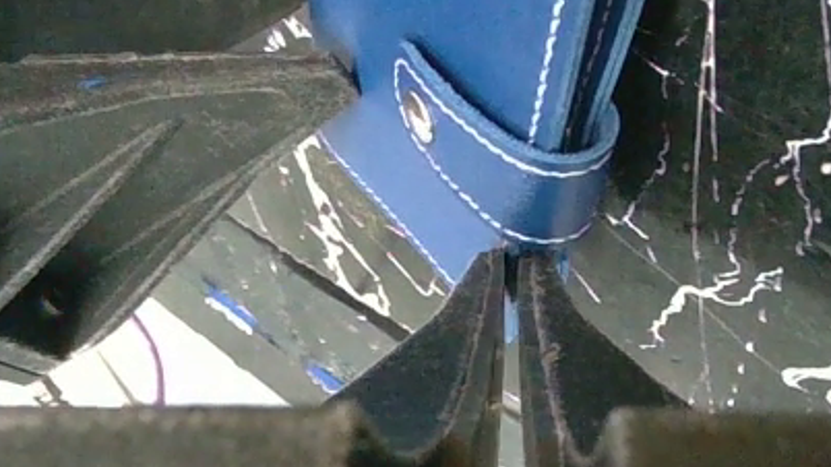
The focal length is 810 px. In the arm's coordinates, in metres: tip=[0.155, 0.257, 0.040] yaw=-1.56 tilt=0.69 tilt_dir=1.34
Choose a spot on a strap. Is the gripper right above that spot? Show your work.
Strap: at (478, 153)
Going straight down, the gripper lands at: (597, 189)
Offset right in the image ≈ -0.005 m
Offset up in the image ≈ 0.027 m
Image right, in the arm's axes = (cos(yaw), sin(yaw)) = (cos(-1.56), sin(-1.56)) = (0.011, -1.000)
Image up, in the arm's axes = (-sin(yaw), cos(yaw)) = (1.000, 0.011)
Move = offset right × image right + offset up × image up = -0.005 × (0.011, -1.000) + 0.027 × (1.000, 0.011) = (0.027, 0.005) m
Goal = tip + move = (0.155, 0.257) + (0.027, 0.005) = (0.182, 0.262) m
Distance to move = √(0.027² + 0.005²) = 0.027 m
Lined up (within 0.02 m)? 0.027 ≥ 0.02, so no
